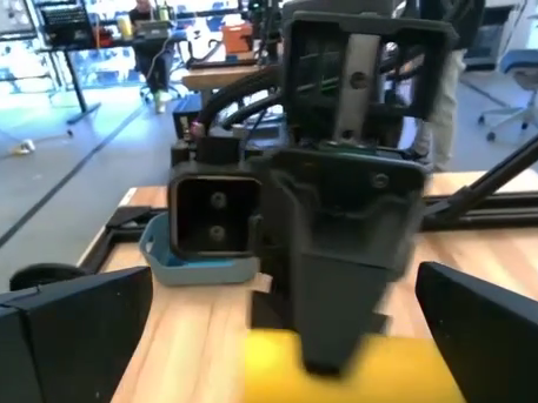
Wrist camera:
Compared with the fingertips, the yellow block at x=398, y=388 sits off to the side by 1 in to the right.
